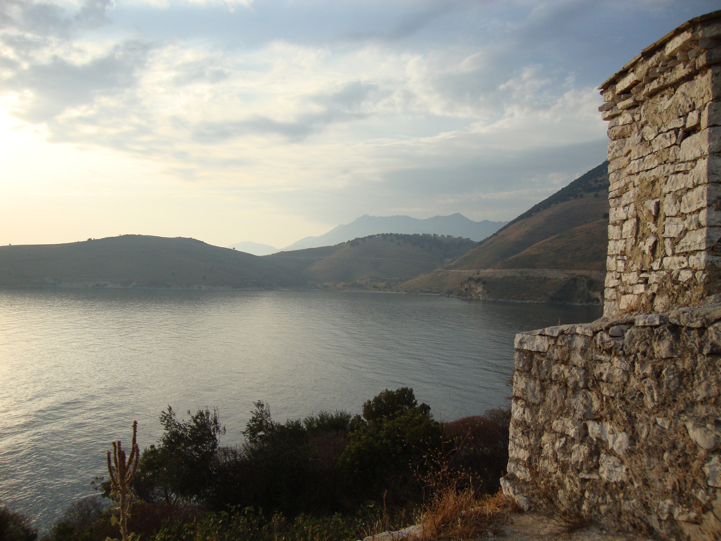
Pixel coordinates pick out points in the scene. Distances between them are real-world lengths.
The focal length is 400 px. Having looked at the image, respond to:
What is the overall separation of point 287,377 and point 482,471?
2210cm

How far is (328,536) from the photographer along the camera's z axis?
627 cm

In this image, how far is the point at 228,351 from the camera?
41031 mm

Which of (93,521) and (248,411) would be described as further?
(248,411)

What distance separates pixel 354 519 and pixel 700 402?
726cm

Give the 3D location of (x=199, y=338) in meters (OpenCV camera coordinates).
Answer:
(-18.93, 7.96, 46.50)

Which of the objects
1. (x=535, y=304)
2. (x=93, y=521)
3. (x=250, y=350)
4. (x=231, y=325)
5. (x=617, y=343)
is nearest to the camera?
(x=617, y=343)

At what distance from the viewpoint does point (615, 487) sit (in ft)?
11.7

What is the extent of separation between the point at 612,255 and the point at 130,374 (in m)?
36.0

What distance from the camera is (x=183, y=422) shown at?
21.5m

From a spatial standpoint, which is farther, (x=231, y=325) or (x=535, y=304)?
(x=535, y=304)

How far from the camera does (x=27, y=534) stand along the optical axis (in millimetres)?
10055

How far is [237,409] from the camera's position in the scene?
79.6 feet

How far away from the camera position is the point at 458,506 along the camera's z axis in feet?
14.6

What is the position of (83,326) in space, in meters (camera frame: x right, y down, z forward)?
(-35.75, 7.22, 51.25)

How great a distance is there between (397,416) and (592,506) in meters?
10.3

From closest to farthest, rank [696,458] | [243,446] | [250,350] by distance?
[696,458], [243,446], [250,350]

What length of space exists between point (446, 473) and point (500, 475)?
21.1 feet

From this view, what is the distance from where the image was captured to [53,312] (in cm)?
5978

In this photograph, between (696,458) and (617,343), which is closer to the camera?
(696,458)

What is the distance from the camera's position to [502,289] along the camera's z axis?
79625mm

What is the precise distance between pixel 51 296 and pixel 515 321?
84182 millimetres

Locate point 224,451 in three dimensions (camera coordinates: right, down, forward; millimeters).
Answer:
(-4787, 6351, 13914)
